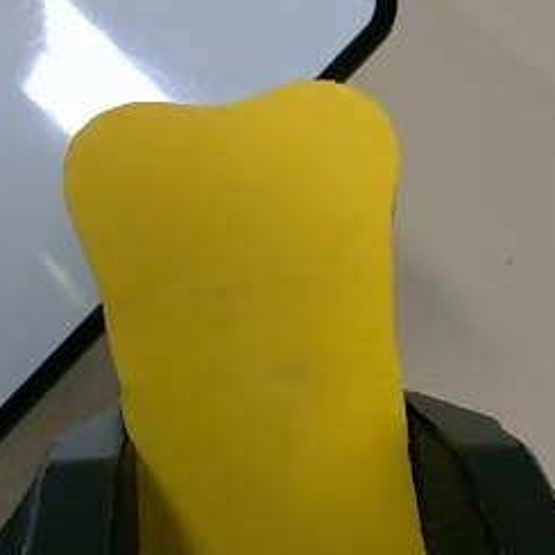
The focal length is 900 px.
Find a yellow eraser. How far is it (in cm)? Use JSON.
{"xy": [259, 402], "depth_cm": 8.9}
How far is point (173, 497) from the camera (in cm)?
8.8
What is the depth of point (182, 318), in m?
0.090
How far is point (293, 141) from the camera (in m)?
0.095
